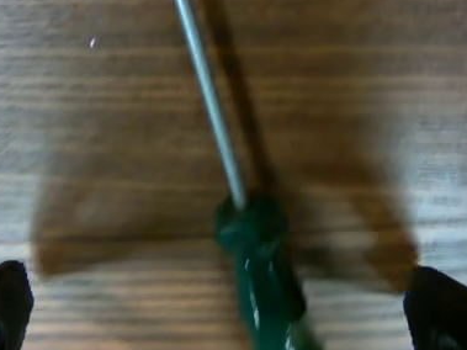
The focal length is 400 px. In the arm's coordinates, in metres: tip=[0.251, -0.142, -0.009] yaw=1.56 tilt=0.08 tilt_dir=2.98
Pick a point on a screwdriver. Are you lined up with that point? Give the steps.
Screwdriver: at (256, 255)
Spot straight below the gripper: (216, 273)
Offset right in the picture ≈ 0.009 m
Offset up in the picture ≈ 0.012 m
Picture right, in the arm's axes = (cos(yaw), sin(yaw)) = (cos(1.56), sin(1.56)) = (0.011, 1.000)
Picture up, in the arm's axes = (-sin(yaw), cos(yaw)) = (-1.000, 0.011)
Move = offset right · picture right + offset up · picture up = 0.009 · (0.011, 1.000) + 0.012 · (-1.000, 0.011) = (-0.012, 0.009) m
Target = tip + move = (0.251, -0.142) + (-0.012, 0.009) = (0.239, -0.133) m
Length of the move = √((-0.012)² + 0.009²) = 0.015 m
Lined up (within 0.02 m)? 0.015 < 0.02, so yes
